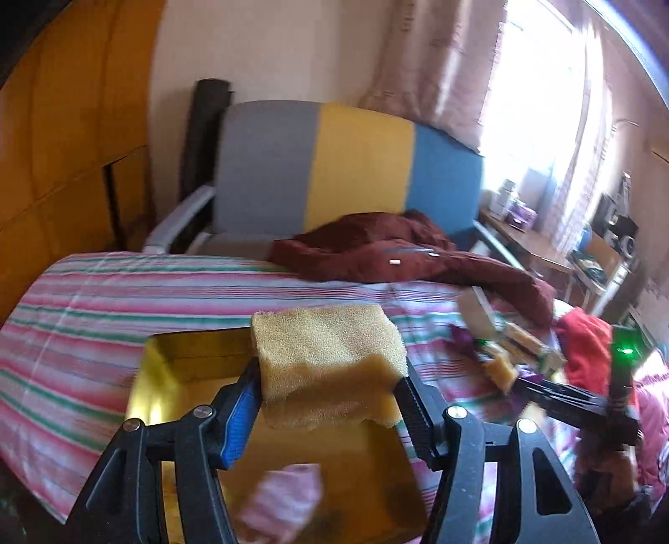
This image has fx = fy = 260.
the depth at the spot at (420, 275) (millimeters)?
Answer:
516 millimeters
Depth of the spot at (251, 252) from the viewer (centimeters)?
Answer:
88.1 centimeters
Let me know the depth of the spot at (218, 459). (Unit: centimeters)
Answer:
5.6 centimeters
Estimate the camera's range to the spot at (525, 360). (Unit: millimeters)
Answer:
330 millimeters
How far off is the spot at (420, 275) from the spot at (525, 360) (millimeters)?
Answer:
276 millimeters
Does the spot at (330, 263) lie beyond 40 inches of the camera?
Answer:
no
